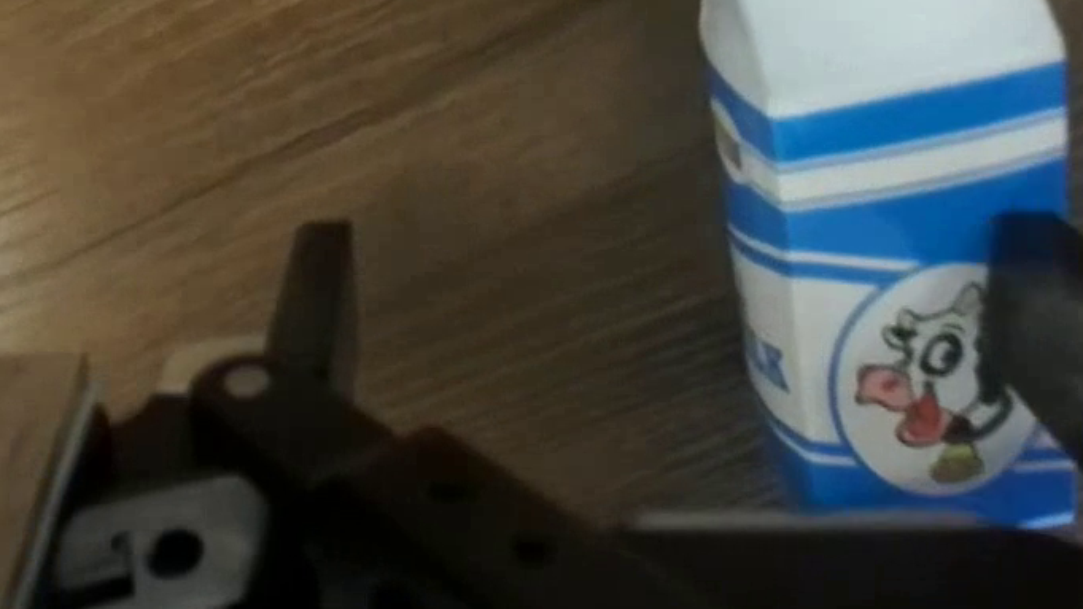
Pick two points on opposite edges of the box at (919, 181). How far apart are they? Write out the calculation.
Actual span ≈ 4.3 cm
Endpoints: (728, 208), (1066, 162)
Span in pixels = √((1066 - 728)² + (208 - 162)²) = 341 px
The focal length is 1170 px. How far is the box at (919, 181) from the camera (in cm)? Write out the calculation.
Depth = focal length · actual span / span in pixels = 1170 · 4.3 / 341 = 14.8 cm
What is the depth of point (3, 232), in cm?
20.4
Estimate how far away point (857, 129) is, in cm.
14.7
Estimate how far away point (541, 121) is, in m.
0.194
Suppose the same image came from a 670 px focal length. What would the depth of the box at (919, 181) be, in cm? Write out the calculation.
Depth = focal length · actual span / span in pixels = 670 · 4.3 / 341 = 8.4 cm
